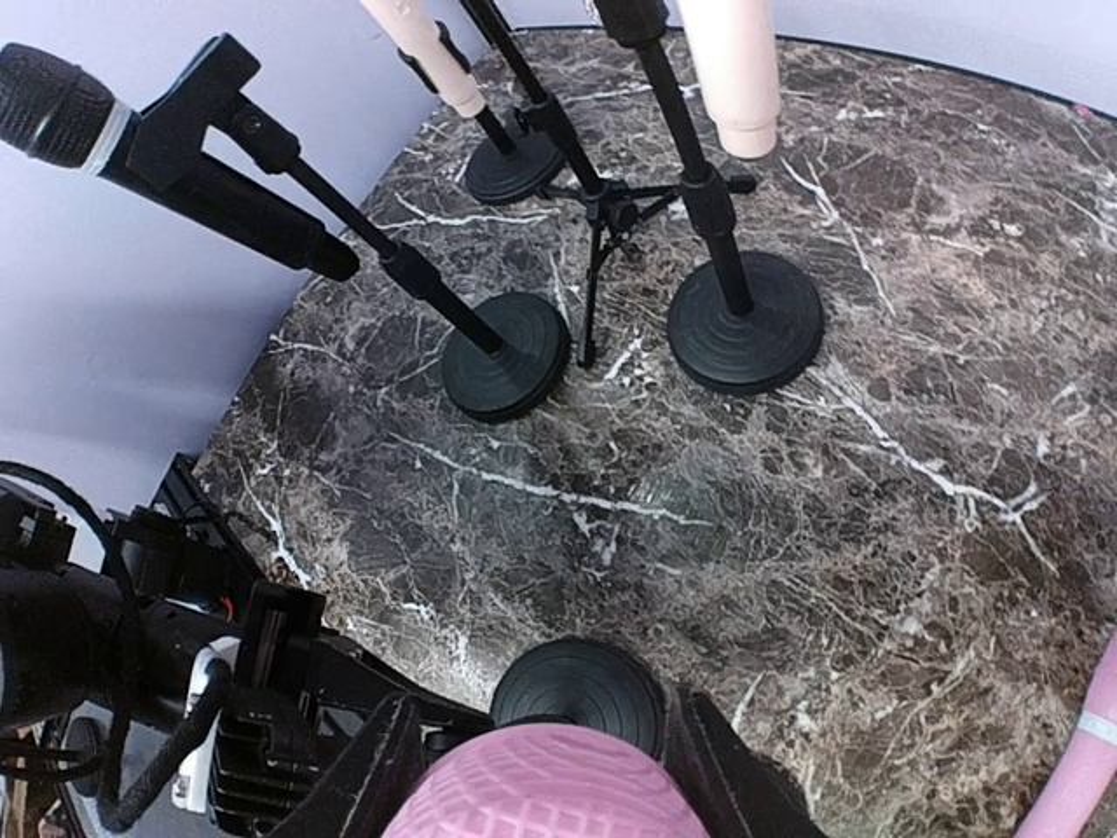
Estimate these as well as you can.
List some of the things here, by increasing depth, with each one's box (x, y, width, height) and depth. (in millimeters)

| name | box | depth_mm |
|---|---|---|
| light pink microphone | [677, 0, 103, 159] | 170 |
| black microphone | [0, 44, 360, 237] | 174 |
| light pink microphone | [361, 0, 126, 119] | 353 |
| black tripod | [461, 0, 363, 395] | 370 |
| black microphone stand | [595, 0, 229, 395] | 370 |
| black microphone stand | [461, 0, 296, 368] | 408 |
| black microphone stand | [129, 35, 442, 387] | 450 |
| black microphone stand | [398, 21, 167, 185] | 541 |

